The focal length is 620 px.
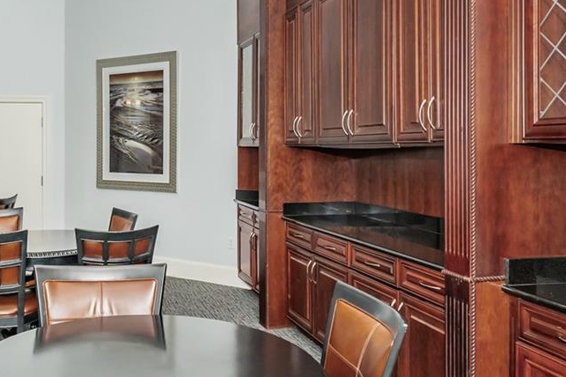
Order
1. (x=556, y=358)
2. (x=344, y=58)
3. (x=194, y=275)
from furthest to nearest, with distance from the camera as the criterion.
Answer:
(x=194, y=275)
(x=344, y=58)
(x=556, y=358)

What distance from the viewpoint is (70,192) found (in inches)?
297

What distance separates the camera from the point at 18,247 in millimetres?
3568

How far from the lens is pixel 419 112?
323 centimetres

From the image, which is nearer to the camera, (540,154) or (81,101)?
(540,154)

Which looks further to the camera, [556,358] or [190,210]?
[190,210]

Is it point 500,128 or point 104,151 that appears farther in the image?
point 104,151

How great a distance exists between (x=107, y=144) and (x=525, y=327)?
5.62m

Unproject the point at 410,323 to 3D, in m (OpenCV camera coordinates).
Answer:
(0.59, 0.65, 3.27)

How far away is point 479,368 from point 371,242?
1125 mm

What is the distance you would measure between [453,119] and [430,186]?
1.47m

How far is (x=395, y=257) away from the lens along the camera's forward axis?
3352mm

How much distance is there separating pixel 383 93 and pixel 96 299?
1.97m

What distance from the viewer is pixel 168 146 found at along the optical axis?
22.3 feet

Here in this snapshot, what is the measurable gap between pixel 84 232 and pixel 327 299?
1632 mm

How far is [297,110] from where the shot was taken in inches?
187

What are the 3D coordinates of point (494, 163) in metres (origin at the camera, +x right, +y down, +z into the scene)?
(0.79, -0.11, 2.58)

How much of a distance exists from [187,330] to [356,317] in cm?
59

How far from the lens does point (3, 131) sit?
7.27 meters

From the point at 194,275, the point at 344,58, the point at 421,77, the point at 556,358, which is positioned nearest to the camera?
the point at 556,358

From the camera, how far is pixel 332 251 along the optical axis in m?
4.11

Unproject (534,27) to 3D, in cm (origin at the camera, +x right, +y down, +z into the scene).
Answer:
(93, -62, 254)

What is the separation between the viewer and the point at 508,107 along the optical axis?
260 cm
